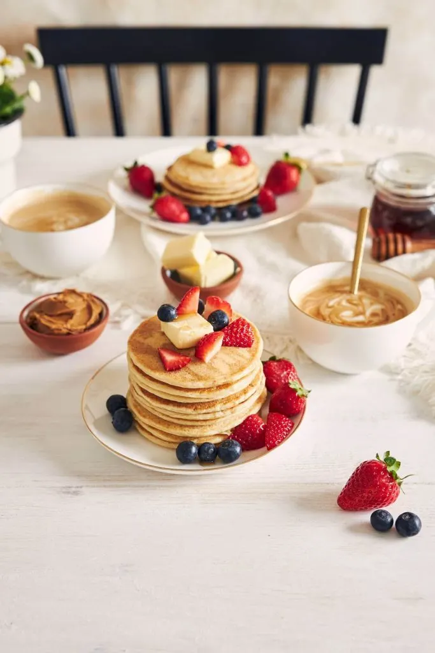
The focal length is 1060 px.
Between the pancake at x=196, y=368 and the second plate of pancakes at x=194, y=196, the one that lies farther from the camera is the second plate of pancakes.
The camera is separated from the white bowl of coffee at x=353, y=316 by 89 cm.
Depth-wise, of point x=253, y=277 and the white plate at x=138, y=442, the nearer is the white plate at x=138, y=442.
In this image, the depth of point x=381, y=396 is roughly 87 cm.
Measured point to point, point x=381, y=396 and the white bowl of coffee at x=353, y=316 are 7 cm apart.
